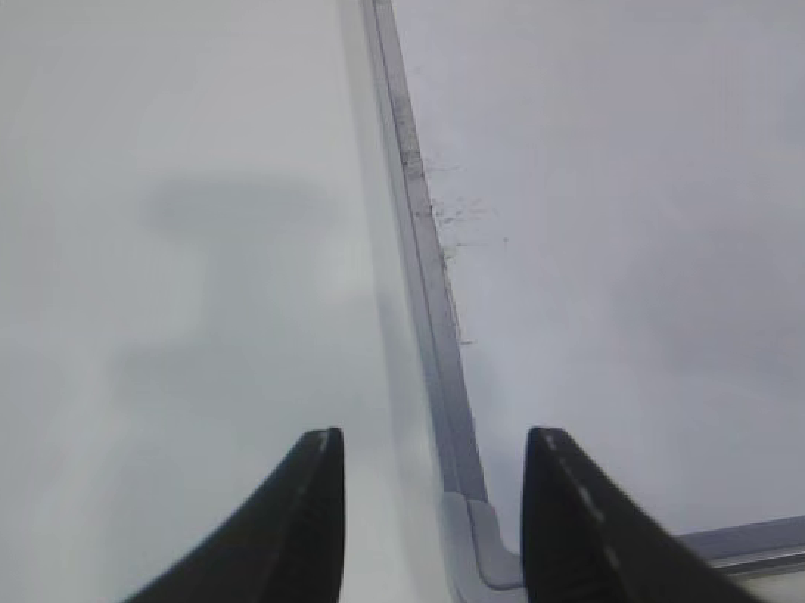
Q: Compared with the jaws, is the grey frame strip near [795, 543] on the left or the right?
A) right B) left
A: A
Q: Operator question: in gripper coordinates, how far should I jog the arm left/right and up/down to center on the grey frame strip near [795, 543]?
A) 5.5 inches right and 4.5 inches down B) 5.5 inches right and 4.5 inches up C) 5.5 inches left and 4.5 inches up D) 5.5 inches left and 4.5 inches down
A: A
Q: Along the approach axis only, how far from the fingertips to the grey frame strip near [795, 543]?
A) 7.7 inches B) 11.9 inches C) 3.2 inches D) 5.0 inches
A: D
